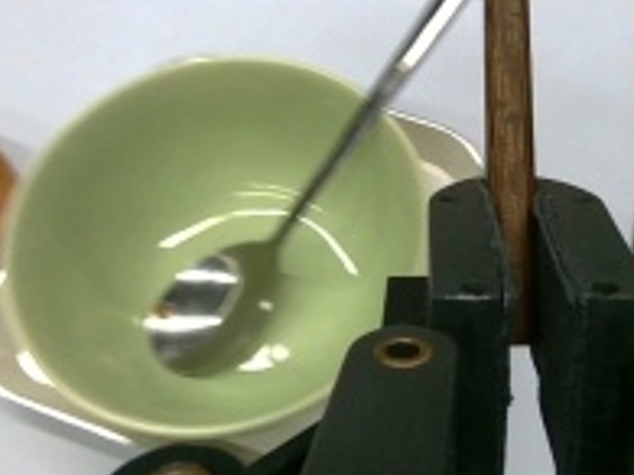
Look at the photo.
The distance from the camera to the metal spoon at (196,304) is 243 millimetres.
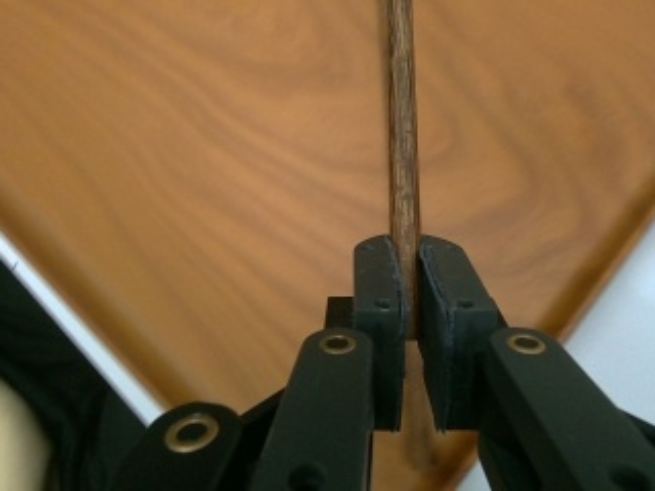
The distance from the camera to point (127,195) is 189 millimetres.
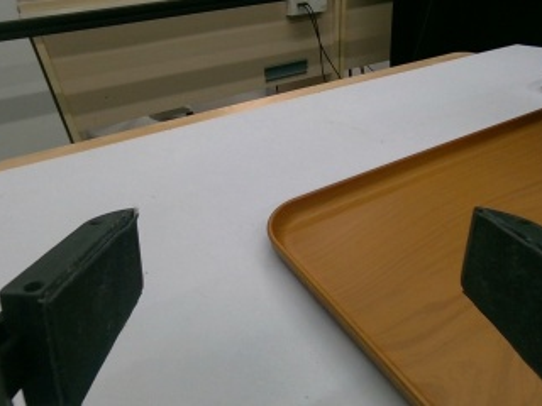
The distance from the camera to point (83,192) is 304 millimetres.
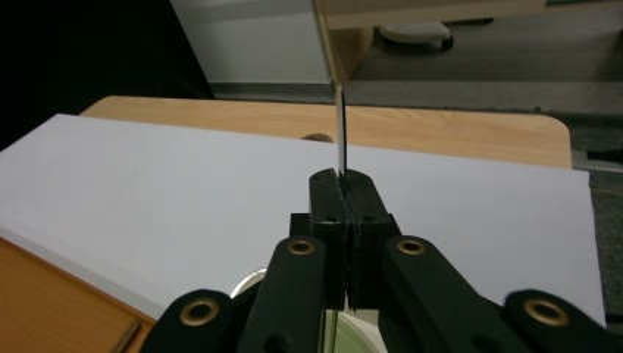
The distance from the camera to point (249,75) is 1690 millimetres.
